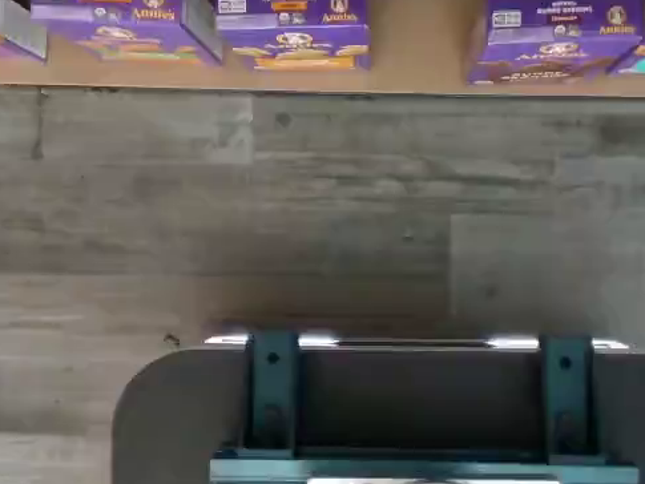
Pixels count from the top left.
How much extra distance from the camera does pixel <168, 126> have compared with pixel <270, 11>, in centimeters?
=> It's 28.4 centimetres farther away.
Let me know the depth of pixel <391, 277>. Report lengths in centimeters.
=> Close to 99.6 centimetres.
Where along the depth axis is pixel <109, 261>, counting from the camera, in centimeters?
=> Depth: 102.6 centimetres.
